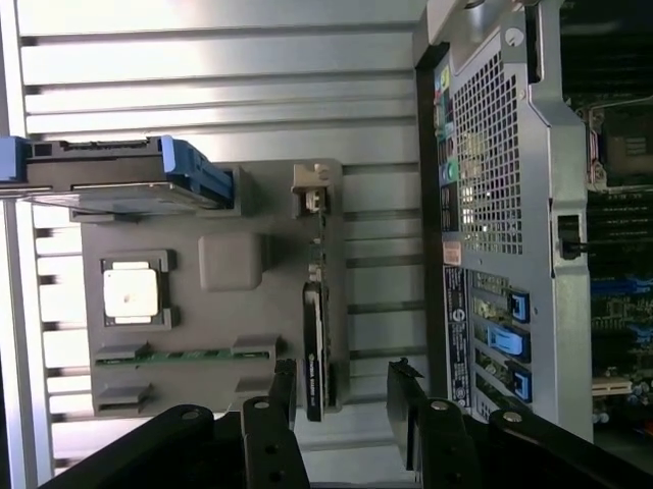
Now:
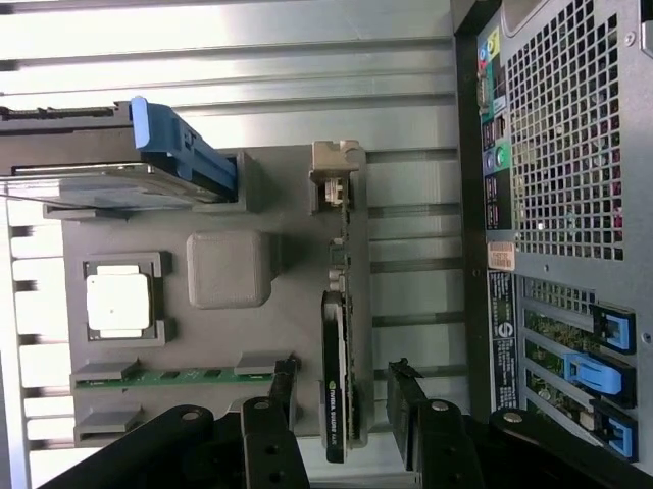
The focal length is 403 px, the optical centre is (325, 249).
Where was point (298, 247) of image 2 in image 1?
[284, 245]
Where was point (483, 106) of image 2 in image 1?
[438, 128]
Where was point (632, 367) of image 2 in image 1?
[528, 333]
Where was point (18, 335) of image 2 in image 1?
[42, 322]
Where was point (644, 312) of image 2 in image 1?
[534, 292]
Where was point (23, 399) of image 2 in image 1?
[46, 378]
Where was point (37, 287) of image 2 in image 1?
[58, 281]
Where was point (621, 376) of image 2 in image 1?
[522, 340]
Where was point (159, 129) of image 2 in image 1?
[181, 158]
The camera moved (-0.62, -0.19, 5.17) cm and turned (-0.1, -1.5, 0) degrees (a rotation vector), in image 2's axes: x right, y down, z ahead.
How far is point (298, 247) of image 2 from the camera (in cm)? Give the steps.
Same point in image 1: (284, 245)
Lens distortion: small
With the camera's turn undone = (284, 245) rotated by (0.1, 1.5, 0) degrees = (295, 244)
Parallax in x = 295 − 298 = -3 px, too small to triangulate
Depth by eye ≈ 28.6 cm
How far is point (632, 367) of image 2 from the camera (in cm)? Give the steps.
Same point in image 1: (528, 333)
Lens distortion: small
With the camera's turn undone = (528, 333) rotated by (0.1, 1.5, 0) degrees = (541, 333)
Parallax in x = 541 − 632 = -91 px
Pixels from centre = 541 − 325 = 216 px
Depth = (focal length × move right − pixels from centre × move ahead) ÷ parallax = (403 × (-0.62) − 216 × 5.17) ÷ (-91) = (-249.86 − 1116.72) ÷ (-91) = -1366.58 ÷ (-91) = 15.0 cm
